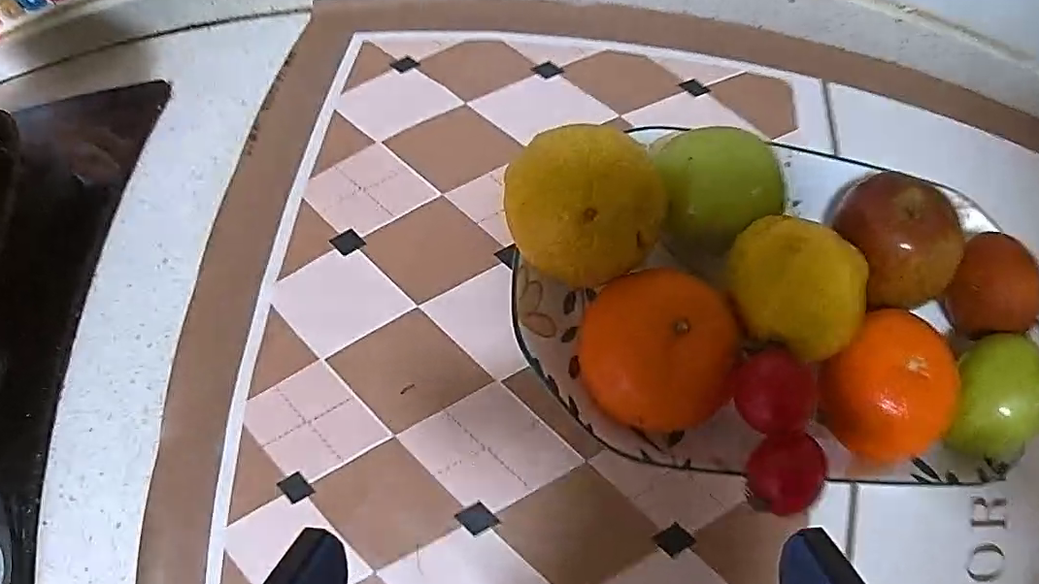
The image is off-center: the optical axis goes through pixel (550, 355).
Determine the 3D coordinates of the green apple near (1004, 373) in the camera frame, defined as x right, y up, z backward, and express them in mm. (189, -3, -202)
